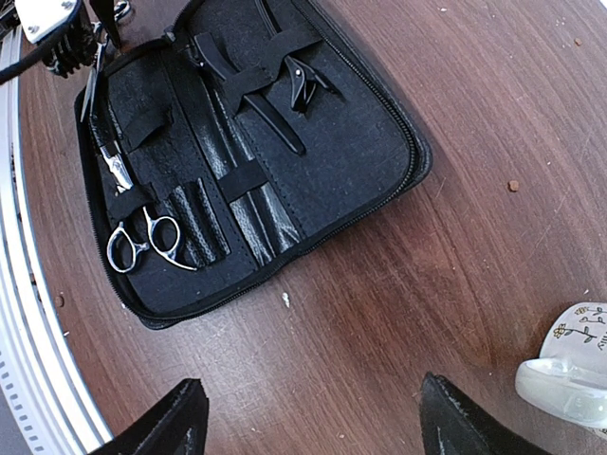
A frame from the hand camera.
Placing a thin print of this photo face down on a lightbox and looking down through the paper, which side would the flower-printed mug appear on: left or right? Left
With sorted(objs, key=lambda o: -o.x), would the flower-printed mug appear after or before a detection at the image's centre column? Before
